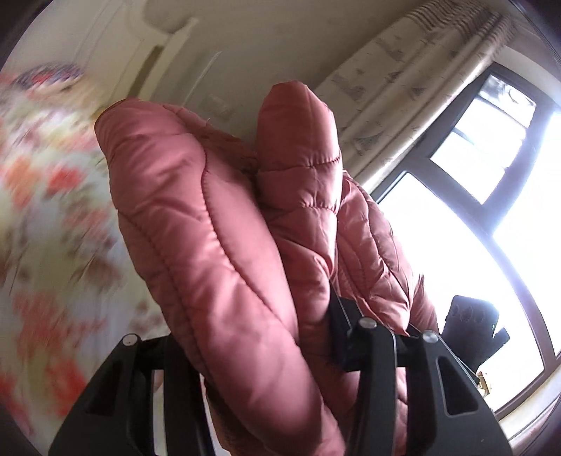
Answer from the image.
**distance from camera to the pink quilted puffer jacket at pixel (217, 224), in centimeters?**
7.5 cm

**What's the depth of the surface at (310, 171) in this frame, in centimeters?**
10.0 cm

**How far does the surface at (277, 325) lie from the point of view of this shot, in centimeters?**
6.9 cm

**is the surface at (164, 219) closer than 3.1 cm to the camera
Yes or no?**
no

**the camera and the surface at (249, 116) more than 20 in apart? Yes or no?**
yes

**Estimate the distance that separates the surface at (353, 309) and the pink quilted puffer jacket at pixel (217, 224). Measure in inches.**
2.6 in

